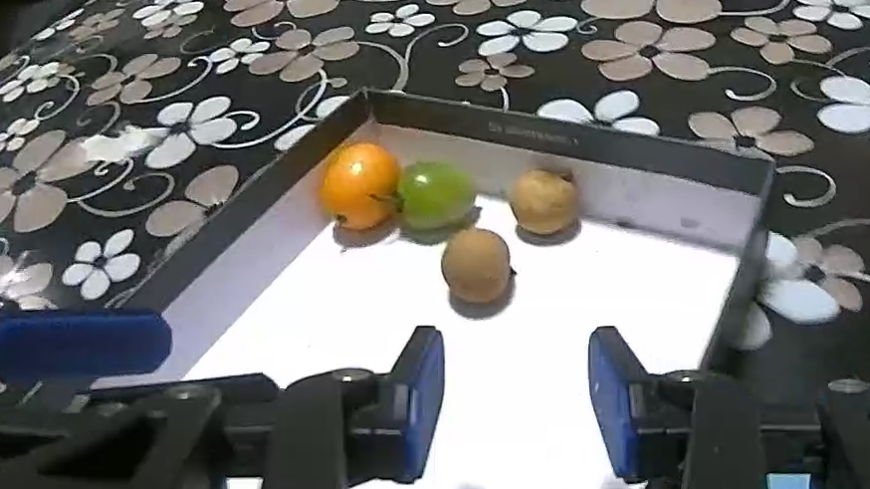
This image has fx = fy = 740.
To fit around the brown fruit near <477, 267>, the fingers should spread 0.023 m.
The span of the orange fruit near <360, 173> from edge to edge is 0.030 m.
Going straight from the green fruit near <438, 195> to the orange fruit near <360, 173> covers 0.032 m.
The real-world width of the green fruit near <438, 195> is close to 0.029 m.
